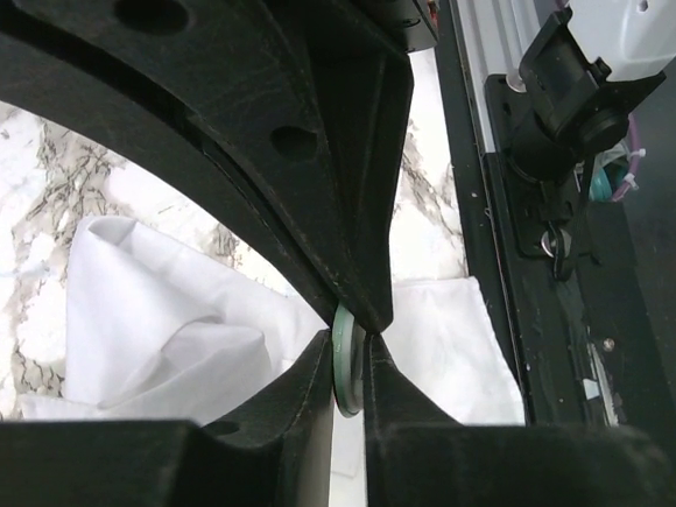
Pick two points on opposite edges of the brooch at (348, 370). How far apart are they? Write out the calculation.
Actual size ≈ 3.3 cm
Endpoints: (348, 310), (348, 417)
Apparent size = 417 - 310 = 107 px
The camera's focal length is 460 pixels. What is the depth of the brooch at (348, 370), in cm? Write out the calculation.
Depth = focal length × actual size / apparent size = 460 × 3.3 / 107 = 14.2 cm
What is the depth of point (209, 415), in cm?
24.1
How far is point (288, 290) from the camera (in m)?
0.372
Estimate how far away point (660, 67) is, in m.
0.288
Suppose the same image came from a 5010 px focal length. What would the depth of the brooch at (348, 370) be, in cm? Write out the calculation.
Depth = focal length × actual size / apparent size = 5010 × 3.3 / 107 = 154.5 cm
